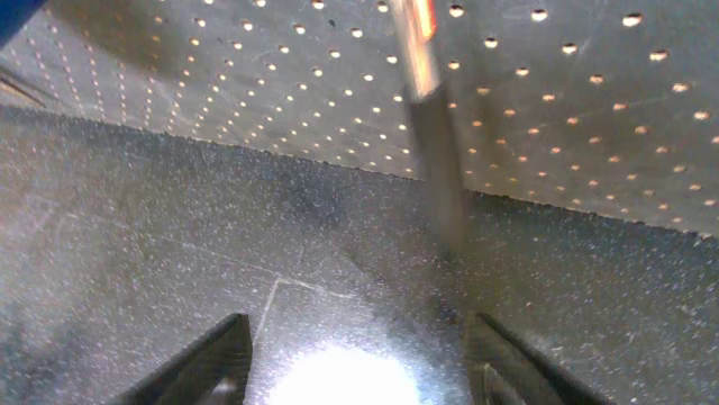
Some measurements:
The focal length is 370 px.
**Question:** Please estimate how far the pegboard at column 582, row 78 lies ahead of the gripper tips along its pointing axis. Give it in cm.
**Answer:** about 6.9cm

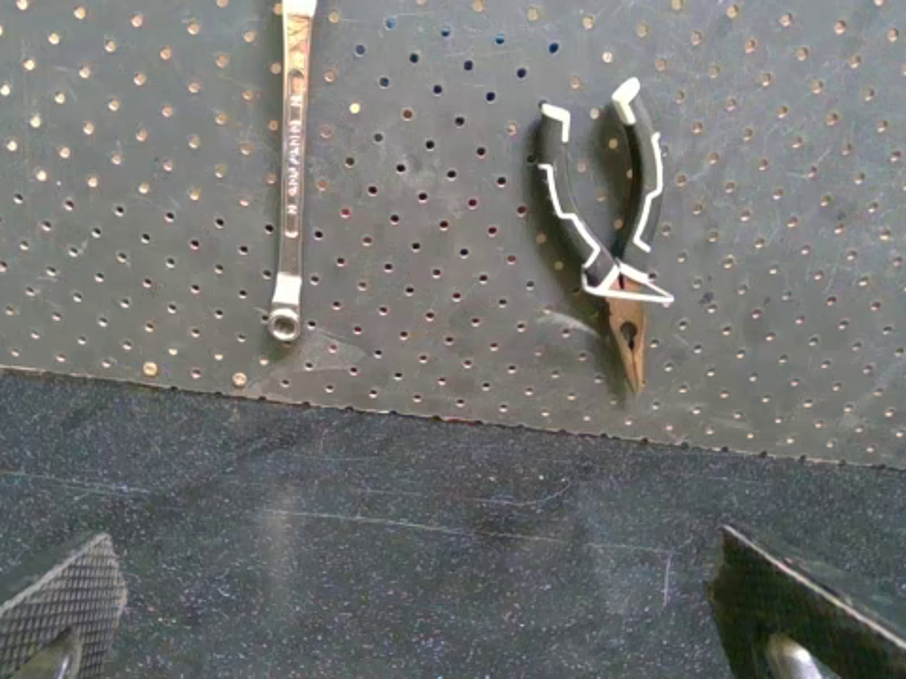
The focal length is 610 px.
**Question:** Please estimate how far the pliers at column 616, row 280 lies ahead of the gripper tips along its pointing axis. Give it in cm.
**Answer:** about 22.9cm

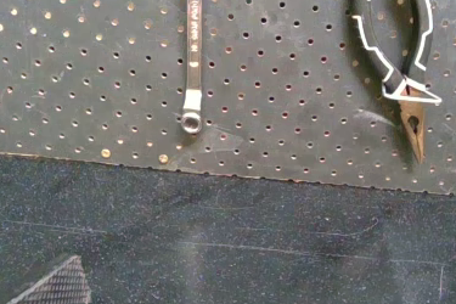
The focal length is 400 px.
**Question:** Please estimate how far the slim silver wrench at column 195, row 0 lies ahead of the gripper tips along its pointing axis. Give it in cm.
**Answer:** about 23.0cm

